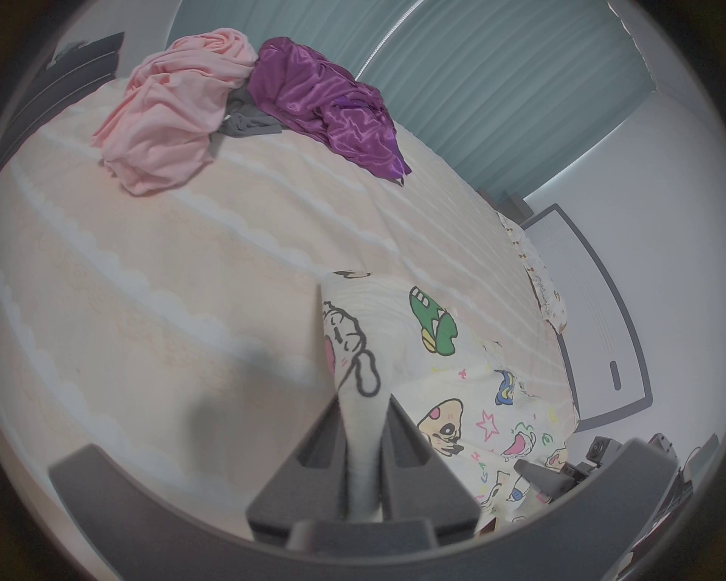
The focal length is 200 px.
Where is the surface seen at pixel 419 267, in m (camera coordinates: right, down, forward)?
(0.071, -0.029, 0.238)

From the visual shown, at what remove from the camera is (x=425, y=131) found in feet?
3.591

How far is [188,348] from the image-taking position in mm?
80

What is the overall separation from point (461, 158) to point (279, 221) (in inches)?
64.88

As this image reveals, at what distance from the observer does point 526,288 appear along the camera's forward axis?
661 millimetres

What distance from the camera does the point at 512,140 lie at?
3.286 feet

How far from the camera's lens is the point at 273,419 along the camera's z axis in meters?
0.088

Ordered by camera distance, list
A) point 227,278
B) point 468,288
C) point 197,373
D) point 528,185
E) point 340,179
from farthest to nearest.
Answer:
point 528,185 → point 468,288 → point 340,179 → point 227,278 → point 197,373

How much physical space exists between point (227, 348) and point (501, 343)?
14.77 inches

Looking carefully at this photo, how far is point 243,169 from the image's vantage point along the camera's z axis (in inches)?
6.18

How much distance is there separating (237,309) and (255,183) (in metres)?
0.126

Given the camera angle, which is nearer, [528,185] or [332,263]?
[332,263]

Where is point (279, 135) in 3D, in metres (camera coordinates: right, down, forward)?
(-0.115, -0.215, 0.215)

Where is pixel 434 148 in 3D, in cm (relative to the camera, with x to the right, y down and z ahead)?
(53.2, -104.0, 119.4)

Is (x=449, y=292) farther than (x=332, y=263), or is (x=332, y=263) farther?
(x=449, y=292)

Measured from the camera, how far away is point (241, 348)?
97 millimetres

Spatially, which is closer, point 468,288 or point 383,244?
point 383,244

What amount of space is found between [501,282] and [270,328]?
0.528 meters

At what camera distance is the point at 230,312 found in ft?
0.337

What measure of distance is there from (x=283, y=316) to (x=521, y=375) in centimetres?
42.6

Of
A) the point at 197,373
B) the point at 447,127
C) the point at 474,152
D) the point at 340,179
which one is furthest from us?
the point at 474,152

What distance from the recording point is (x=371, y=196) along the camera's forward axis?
0.254m

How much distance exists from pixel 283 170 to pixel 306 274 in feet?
0.443
